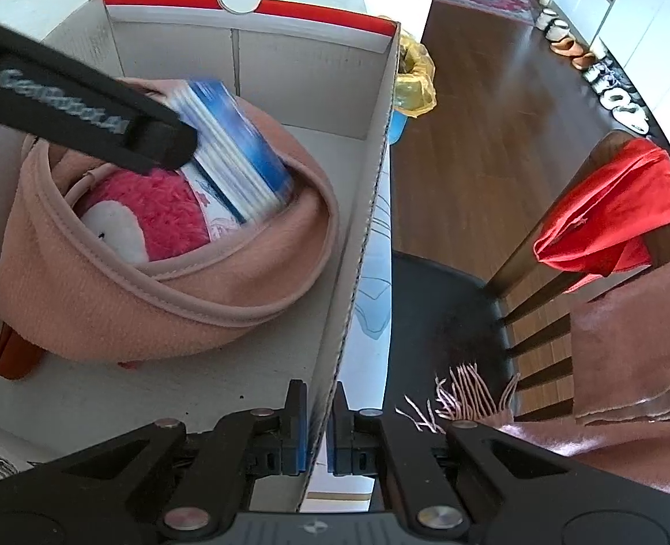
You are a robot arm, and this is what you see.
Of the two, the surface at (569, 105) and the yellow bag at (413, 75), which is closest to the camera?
The yellow bag at (413, 75).
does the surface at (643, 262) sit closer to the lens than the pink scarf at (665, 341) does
No.
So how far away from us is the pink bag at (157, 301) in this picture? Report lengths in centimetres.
15.4 cm.
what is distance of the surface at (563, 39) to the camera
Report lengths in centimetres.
192.0 cm.
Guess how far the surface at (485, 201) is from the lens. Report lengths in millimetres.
1260 mm.
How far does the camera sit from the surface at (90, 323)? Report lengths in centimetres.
15.3 cm.
